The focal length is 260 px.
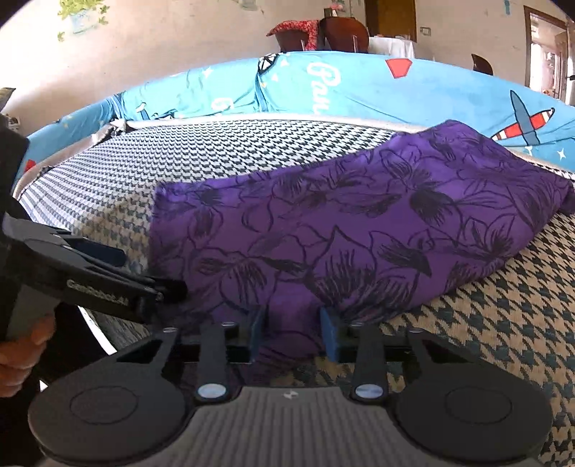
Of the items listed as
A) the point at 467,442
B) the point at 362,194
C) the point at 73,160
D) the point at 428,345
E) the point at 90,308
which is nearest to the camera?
the point at 467,442

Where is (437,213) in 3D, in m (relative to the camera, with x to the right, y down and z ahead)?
(0.139, -0.034, 0.222)

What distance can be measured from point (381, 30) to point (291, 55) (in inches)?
158.37

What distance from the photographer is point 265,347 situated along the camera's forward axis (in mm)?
156

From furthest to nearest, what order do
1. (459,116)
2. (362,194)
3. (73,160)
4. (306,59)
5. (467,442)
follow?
1. (73,160)
2. (306,59)
3. (459,116)
4. (362,194)
5. (467,442)

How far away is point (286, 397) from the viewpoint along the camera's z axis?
5.5cm

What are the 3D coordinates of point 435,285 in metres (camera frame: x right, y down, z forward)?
(0.097, 0.024, 0.159)

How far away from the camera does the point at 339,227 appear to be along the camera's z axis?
0.721 ft

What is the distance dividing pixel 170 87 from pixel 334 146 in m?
0.670

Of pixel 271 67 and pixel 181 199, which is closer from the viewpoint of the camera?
pixel 181 199

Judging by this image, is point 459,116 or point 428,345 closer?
point 428,345

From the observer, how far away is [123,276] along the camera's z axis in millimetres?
130

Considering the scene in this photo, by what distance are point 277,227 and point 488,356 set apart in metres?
0.199

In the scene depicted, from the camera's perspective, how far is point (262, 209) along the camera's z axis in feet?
0.863

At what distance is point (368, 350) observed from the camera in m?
0.076

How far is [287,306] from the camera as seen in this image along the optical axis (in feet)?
0.539

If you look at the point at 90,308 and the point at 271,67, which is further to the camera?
the point at 271,67

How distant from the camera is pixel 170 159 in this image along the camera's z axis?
0.478 m

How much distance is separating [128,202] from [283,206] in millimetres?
248

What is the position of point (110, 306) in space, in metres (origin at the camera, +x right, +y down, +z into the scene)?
(-0.091, 0.029, 0.112)

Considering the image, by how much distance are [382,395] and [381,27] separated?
471.3 cm

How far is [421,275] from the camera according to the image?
0.534 ft

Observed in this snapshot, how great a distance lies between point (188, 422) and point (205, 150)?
1.693 feet
